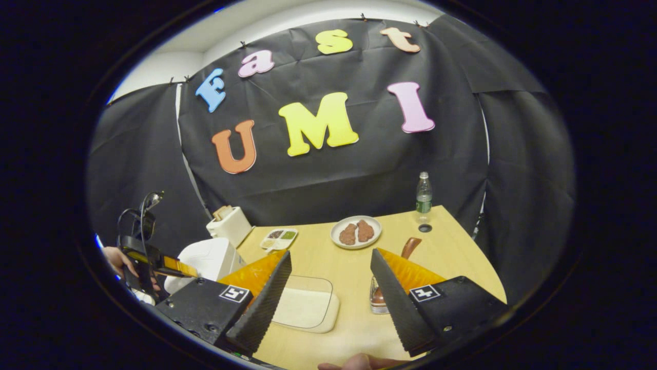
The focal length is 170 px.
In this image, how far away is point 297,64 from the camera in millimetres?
650

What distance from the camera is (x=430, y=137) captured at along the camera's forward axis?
66.0 cm

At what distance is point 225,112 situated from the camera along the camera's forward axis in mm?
735

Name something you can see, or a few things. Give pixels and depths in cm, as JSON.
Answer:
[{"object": "rice box", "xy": [305, 307], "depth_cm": 30.1}, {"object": "bottle", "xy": [423, 193], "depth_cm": 53.3}, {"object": "cooker", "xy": [205, 259], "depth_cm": 32.8}, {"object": "holder", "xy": [379, 301], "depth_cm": 24.8}]

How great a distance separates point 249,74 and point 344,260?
116.6 centimetres

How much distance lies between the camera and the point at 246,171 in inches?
32.99

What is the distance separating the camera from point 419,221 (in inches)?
22.60

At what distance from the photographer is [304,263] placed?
1.686ft

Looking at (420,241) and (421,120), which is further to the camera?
(421,120)

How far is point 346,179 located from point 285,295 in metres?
0.614

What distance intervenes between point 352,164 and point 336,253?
458mm

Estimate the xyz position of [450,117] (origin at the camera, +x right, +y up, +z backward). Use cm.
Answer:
(61.7, 40.7, -60.0)

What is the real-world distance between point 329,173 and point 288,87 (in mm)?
574

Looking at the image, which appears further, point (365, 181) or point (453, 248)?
point (365, 181)

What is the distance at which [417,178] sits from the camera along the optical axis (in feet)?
2.401

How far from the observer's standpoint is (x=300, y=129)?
0.763 m

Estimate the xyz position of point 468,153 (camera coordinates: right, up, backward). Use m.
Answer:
(0.739, 0.210, -0.628)

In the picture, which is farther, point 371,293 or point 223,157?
point 223,157
